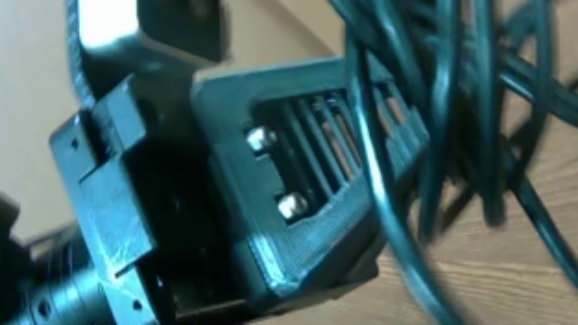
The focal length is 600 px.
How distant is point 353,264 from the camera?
0.17 meters

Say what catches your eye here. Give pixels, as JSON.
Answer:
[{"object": "cables", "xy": [475, 63]}]

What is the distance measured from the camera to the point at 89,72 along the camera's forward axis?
7.43 inches

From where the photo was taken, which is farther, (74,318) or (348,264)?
(74,318)

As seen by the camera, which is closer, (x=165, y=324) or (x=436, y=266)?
(x=165, y=324)

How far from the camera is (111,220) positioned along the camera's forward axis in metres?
0.15

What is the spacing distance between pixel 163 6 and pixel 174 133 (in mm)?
52

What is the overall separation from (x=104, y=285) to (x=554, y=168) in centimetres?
50.2

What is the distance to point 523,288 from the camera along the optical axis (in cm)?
48.9

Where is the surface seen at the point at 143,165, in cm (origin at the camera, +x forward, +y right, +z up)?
(15.4, -3.5, -0.1)

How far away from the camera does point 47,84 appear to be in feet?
3.21

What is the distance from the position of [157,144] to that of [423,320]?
0.47 metres

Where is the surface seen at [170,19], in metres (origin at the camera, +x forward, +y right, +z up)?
(0.193, -0.035, 0.043)

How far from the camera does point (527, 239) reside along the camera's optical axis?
524 millimetres

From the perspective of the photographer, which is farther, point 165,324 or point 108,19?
point 108,19

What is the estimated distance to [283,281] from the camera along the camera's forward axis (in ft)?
0.49

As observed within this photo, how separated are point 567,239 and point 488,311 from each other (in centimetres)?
9.4

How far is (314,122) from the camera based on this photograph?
6.51 inches
